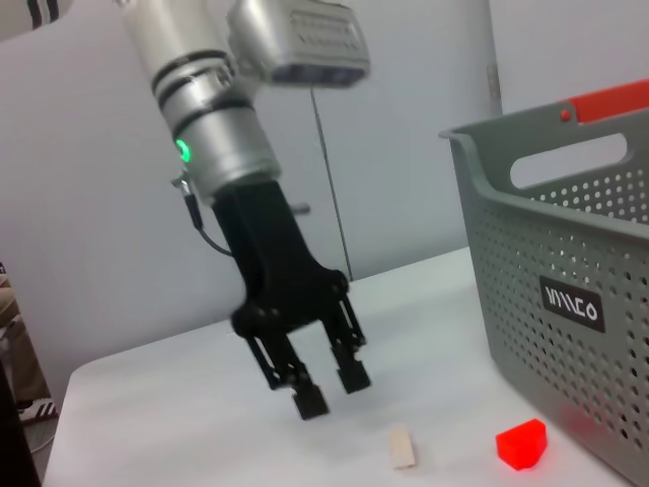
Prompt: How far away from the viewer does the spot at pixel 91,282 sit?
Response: 74.6 centimeters.

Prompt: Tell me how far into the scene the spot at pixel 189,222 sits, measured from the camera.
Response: 75.8 centimeters.

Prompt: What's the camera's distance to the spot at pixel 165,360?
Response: 67.7 centimeters.

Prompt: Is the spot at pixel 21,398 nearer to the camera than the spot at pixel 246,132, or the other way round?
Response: The spot at pixel 246,132.

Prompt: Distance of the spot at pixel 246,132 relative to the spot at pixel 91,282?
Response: 42.5 centimeters.

